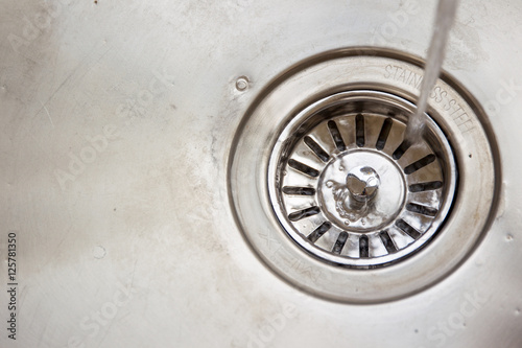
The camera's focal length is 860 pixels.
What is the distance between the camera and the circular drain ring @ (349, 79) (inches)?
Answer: In this image, the depth of the circular drain ring @ (349, 79) is roughly 14.6 inches.
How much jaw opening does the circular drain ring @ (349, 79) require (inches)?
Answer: A gripper closing on the circular drain ring @ (349, 79) needs an opening of about 4.4 inches.
